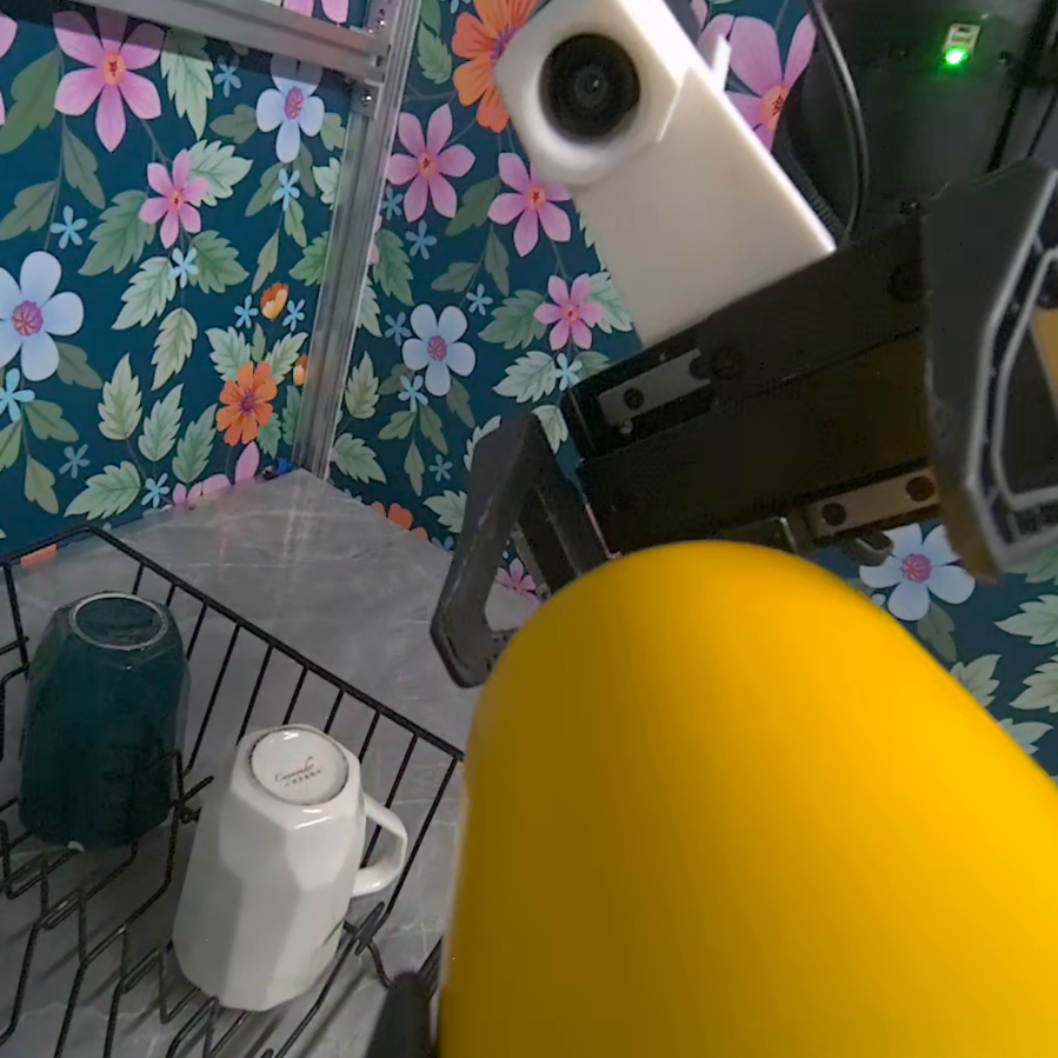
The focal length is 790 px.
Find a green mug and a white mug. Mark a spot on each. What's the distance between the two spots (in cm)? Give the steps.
Green mug: at (105, 717), depth ≈ 39.3 cm
White mug: at (277, 873), depth ≈ 35.0 cm
Difference across the image ≈ 11.2 cm
Depth difference = 39.3 - 35.0 = 4.3 cm
Distance = √(difference across the image² + depth difference²) = √(11.2² + 4.3²) = 12.0 cm
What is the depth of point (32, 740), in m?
0.400
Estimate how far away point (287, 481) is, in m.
0.879
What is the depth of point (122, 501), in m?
0.742
